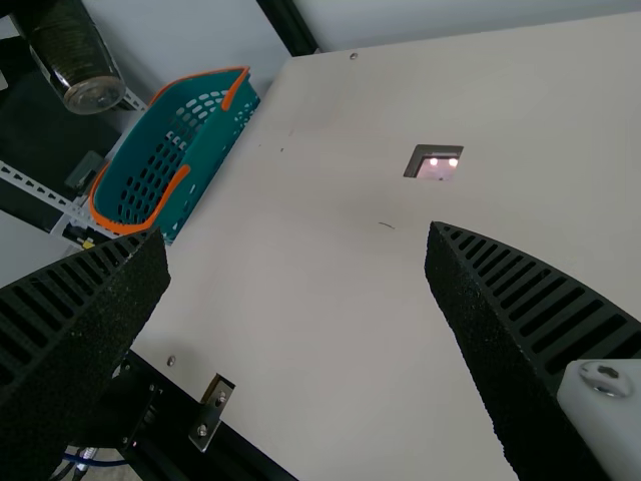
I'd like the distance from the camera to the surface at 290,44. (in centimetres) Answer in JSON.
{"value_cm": 75.3}
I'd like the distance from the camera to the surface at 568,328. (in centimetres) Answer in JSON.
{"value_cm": 7.2}
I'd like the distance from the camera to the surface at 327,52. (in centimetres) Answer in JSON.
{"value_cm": 76.7}
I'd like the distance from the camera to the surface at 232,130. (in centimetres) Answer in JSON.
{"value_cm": 71.8}
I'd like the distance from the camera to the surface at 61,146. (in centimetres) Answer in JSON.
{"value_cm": 111.3}
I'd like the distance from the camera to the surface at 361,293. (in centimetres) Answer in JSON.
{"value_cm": 44.4}
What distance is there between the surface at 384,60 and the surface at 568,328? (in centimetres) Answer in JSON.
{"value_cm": 63.1}
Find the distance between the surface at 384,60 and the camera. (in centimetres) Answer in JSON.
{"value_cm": 62.3}
